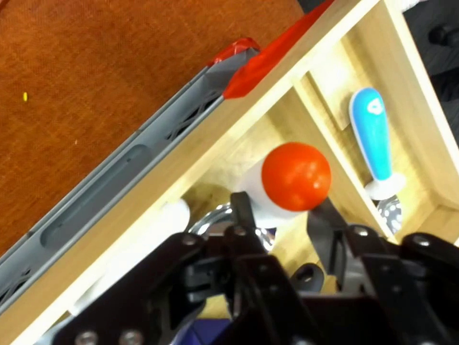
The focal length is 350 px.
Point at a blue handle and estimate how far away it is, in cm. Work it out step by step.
Location: (368, 111)
Edges: (357, 137), (388, 131)
Span in pixels = sqrt((388 - 357)^2 + (137 - 131)^2) = 32 px
Actual span ≈ 2.2 cm
Distance = focal length * actual span / span in pixels = 350 * 2.2 / 32 = 24.1 cm
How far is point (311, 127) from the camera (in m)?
0.221
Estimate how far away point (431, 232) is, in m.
0.300
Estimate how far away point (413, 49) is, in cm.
22.9
